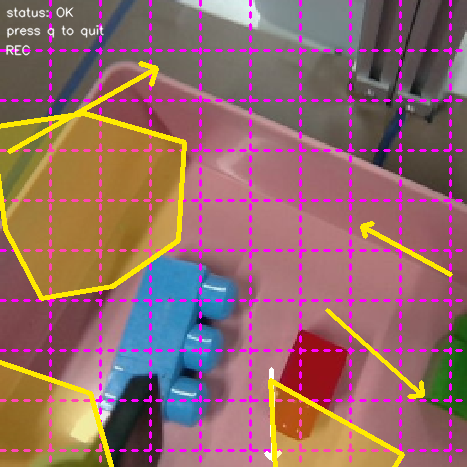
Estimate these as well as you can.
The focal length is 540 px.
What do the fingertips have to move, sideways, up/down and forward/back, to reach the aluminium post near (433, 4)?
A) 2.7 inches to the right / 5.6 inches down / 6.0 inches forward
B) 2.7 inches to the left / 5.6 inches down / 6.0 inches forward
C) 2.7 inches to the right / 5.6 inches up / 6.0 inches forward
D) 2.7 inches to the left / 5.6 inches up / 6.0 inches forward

C)

